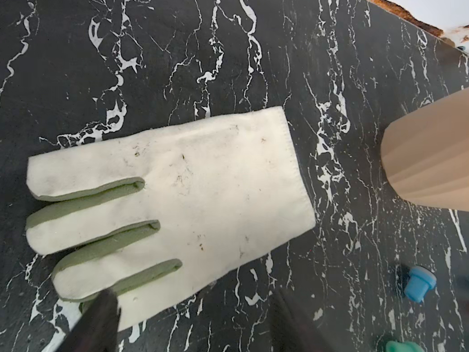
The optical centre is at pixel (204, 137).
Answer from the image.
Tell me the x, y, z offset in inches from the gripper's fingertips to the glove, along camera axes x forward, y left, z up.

(6.6, 0.6, -0.2)

